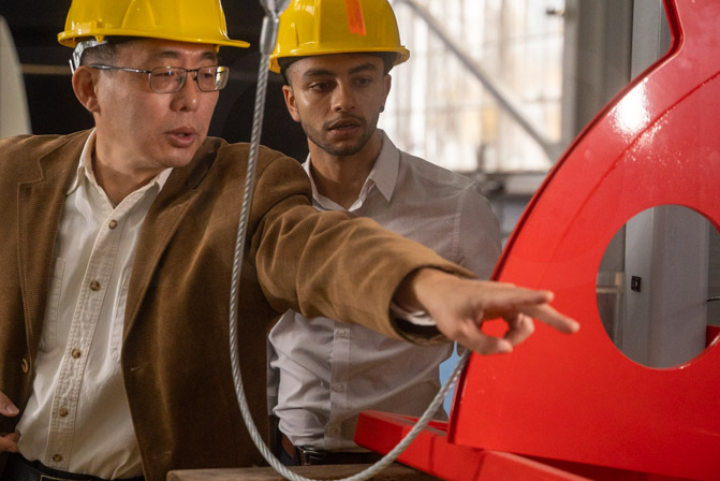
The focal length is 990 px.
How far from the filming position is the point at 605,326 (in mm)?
1926

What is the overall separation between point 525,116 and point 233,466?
2.38ft

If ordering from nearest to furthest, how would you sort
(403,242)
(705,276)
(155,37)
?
(403,242), (155,37), (705,276)

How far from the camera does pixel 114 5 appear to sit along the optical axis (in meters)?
1.45

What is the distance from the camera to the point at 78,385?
1502 mm

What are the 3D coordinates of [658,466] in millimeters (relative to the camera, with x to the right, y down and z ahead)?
(396, 300, 1344)

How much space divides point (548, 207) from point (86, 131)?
2.29 ft

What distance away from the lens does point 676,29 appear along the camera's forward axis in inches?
50.0

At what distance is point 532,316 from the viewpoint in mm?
972

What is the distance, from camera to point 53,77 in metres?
1.47

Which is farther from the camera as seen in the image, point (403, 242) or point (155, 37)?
point (155, 37)

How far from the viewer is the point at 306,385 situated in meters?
1.56

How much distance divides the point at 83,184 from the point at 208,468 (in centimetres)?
48

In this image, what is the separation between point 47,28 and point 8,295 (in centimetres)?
42

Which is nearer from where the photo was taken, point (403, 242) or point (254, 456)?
point (403, 242)

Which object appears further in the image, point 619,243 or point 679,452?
point 619,243

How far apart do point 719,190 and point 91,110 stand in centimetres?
90

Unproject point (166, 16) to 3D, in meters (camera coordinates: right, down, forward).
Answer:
(-0.29, -0.33, 1.45)

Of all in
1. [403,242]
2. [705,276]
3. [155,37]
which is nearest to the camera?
[403,242]

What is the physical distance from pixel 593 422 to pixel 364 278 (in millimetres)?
388

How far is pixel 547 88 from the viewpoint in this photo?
1.65m

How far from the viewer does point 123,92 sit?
1436 millimetres

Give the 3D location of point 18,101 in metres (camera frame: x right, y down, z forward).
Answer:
(-0.52, -0.21, 1.49)
